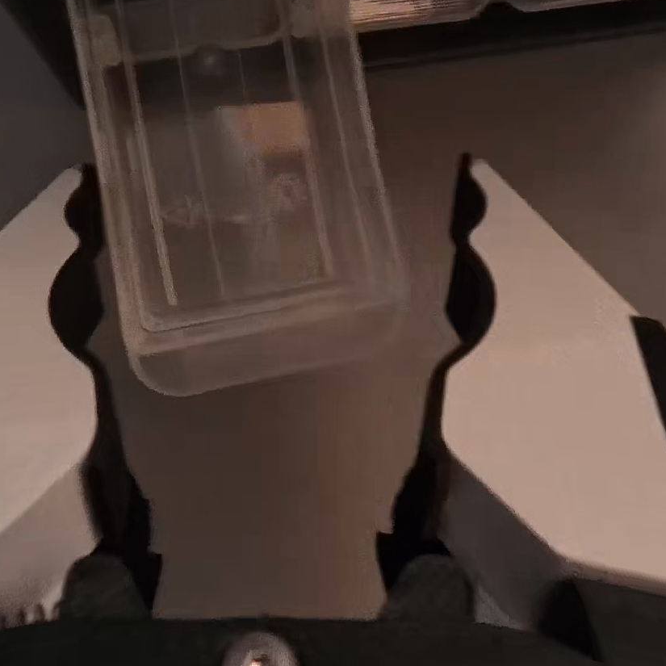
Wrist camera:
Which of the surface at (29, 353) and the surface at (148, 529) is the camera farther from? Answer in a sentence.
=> My answer is the surface at (148, 529).
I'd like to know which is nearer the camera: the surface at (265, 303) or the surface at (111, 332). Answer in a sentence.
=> The surface at (265, 303) is in front.
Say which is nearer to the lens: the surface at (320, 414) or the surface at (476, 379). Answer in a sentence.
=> The closer one is the surface at (476, 379).
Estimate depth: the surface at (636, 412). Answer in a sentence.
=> The camera is 8.1 cm from the surface at (636, 412).
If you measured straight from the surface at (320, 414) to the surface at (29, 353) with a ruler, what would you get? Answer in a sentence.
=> My estimate is 15.4 cm.
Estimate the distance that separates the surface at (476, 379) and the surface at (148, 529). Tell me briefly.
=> Straight line: 17.0 cm.
